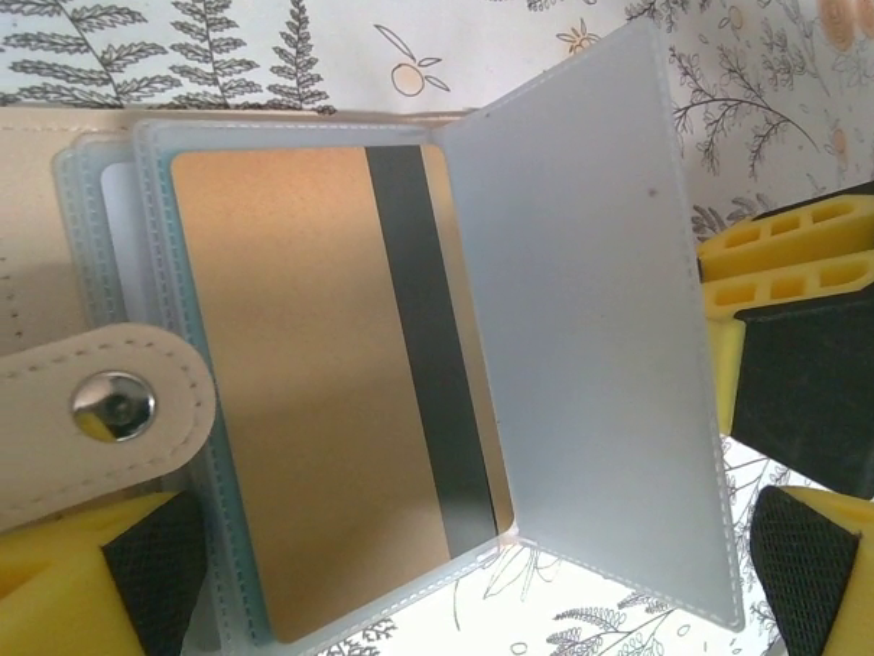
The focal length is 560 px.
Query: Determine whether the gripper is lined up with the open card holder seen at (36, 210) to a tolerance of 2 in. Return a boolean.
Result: False
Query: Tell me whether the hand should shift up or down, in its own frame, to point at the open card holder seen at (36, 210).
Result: It's up in the gripper's frame.
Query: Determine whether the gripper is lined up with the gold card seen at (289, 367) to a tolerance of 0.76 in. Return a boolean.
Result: False
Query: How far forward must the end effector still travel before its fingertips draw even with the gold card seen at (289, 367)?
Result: Approx. 0.6 in.
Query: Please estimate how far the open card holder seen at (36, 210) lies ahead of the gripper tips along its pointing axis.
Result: 0.8 in from the fingertips.
